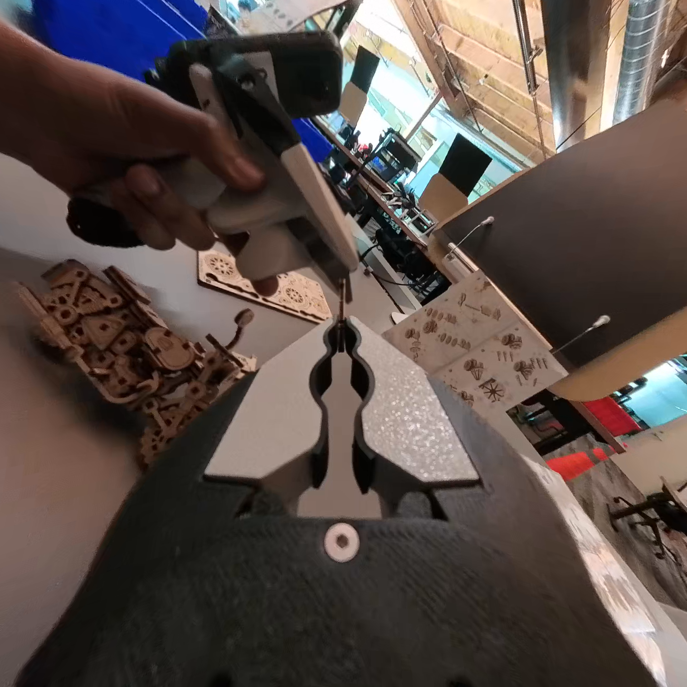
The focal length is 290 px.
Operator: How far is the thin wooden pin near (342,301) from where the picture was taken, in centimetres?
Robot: 16.0 centimetres
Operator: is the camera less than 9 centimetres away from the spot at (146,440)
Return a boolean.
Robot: false
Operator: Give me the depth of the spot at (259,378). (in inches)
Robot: 3.6 inches
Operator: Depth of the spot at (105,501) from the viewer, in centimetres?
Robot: 12.6 centimetres
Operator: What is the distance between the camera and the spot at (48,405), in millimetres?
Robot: 134 millimetres
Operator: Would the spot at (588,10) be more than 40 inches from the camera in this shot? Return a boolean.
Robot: true
